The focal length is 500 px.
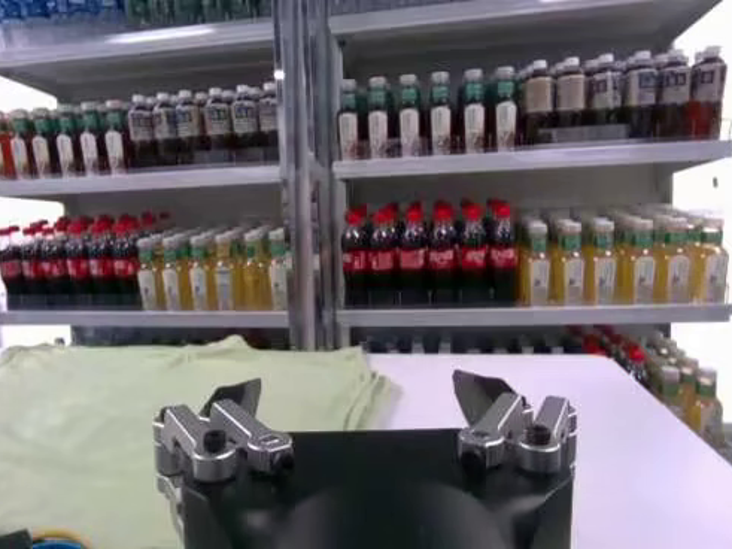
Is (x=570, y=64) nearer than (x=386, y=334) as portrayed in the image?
Yes

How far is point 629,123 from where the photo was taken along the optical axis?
3.689 ft

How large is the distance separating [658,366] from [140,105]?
1402mm

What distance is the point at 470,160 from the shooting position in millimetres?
1126

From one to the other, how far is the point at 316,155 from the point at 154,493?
886 millimetres

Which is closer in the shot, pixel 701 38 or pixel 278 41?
pixel 278 41

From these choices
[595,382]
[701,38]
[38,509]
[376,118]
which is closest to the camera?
[38,509]

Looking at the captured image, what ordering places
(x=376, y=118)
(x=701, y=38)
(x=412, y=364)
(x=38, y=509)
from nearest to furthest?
1. (x=38, y=509)
2. (x=412, y=364)
3. (x=376, y=118)
4. (x=701, y=38)

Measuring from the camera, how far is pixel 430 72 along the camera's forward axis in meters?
1.418

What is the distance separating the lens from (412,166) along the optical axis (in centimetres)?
114.8

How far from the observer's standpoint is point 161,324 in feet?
4.145

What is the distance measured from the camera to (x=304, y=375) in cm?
61.5

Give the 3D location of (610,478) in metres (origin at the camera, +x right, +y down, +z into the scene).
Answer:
(0.191, 0.160, 0.391)

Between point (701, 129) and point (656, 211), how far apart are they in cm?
21.4

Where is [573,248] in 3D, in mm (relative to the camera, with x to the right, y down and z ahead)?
(466, -59, 1130)

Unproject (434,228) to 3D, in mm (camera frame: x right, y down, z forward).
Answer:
(160, -107, 1178)

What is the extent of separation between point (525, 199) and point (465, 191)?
0.561 feet

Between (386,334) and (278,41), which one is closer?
(278,41)

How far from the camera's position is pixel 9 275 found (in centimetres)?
132.9

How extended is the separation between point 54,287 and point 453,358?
3.871ft

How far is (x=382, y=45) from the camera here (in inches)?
50.25

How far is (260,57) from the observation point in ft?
4.373

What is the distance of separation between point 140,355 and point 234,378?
18.7 centimetres
